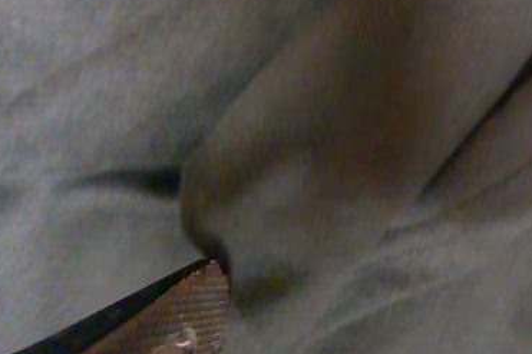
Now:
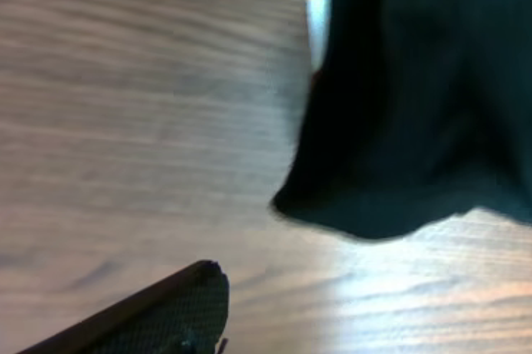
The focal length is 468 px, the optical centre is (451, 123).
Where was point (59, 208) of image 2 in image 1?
out of view
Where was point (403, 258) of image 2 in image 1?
out of view
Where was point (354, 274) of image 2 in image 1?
out of view
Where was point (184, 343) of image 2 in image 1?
on the gripper
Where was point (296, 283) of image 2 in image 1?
out of view
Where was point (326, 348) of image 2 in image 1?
out of view
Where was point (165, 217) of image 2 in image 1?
out of view
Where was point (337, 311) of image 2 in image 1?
out of view
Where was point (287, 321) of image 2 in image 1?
out of view
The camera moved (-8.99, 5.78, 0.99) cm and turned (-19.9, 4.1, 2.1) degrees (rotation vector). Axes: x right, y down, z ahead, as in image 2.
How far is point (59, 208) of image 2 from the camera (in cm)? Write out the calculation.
In image 1: out of view, so can't triangulate
Depth ≈ 16.4 cm
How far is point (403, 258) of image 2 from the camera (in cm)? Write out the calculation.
In image 1: out of view, so can't triangulate
Depth ≈ 20.0 cm
